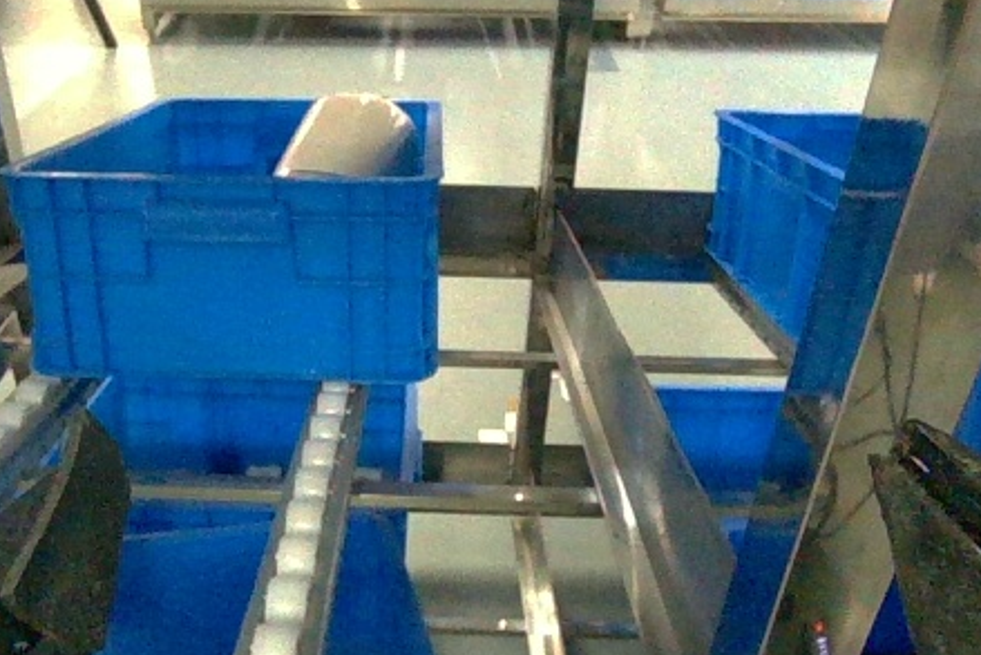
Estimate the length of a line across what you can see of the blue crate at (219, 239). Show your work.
Physical size ~ 30.4 cm
Edge pixels: (22, 236), (437, 243)
Size in pixels = sqrt((437 - 22)**2 + (243 - 236)**2) = 415 px
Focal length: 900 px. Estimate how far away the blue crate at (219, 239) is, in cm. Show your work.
Distance = focal length * physical size / size in pixels = 900 * 30.4 / 415 = 65.9 cm
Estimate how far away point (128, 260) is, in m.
0.654
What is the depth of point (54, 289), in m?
0.663
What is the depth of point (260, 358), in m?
0.683
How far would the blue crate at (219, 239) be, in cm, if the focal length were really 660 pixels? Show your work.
Distance = focal length * physical size / size in pixels = 660 * 30.4 / 415 = 48.3 cm
